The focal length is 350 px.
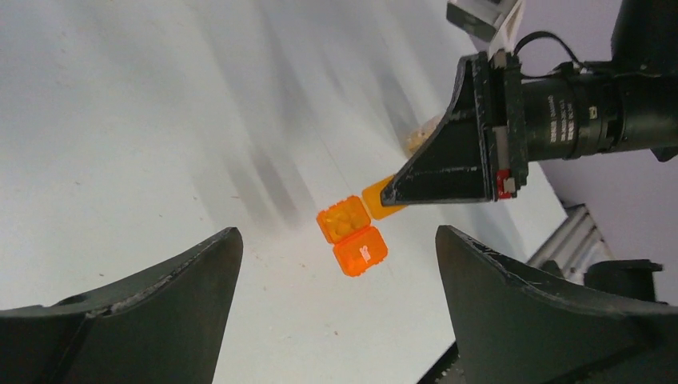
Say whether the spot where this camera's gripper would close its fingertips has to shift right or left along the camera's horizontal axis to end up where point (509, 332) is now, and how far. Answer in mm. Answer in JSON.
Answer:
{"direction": "right", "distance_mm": 43}

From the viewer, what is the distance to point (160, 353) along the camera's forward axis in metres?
0.083

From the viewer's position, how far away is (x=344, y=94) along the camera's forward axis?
0.426 metres

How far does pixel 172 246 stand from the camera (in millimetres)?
268

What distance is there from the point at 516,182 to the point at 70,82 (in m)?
0.339

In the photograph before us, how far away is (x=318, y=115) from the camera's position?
392 mm

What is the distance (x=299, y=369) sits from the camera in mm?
290

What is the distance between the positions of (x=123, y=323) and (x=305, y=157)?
30.1 centimetres

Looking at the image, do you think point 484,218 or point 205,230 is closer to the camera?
point 205,230

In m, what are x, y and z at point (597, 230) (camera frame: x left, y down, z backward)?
(-0.507, 0.074, -0.674)

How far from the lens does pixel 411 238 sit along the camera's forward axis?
0.407 metres

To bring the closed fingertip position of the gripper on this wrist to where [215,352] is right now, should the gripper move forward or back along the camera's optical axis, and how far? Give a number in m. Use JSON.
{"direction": "back", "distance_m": 0.030}

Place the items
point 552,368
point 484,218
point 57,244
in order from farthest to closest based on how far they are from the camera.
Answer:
point 484,218 > point 57,244 > point 552,368

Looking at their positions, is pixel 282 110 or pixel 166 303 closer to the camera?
pixel 166 303

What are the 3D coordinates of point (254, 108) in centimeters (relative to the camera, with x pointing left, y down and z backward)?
(8.9, -8.5, -35.0)

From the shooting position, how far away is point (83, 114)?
0.265 metres

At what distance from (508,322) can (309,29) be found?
16.78 inches

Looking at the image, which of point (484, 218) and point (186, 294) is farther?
point (484, 218)

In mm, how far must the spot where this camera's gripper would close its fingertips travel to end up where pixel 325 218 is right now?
120

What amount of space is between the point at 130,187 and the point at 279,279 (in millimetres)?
142

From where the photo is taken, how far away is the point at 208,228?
0.288 m

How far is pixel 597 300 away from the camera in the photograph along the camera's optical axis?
0.072 metres

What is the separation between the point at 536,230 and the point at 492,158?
0.415m

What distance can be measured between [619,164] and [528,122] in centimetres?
54.6

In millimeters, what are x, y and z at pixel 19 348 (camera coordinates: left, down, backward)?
(47, 23, -50)

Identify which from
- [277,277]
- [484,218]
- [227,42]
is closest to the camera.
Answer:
[277,277]

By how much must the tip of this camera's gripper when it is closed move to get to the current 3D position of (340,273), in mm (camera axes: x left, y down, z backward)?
(-1, 61, -192)
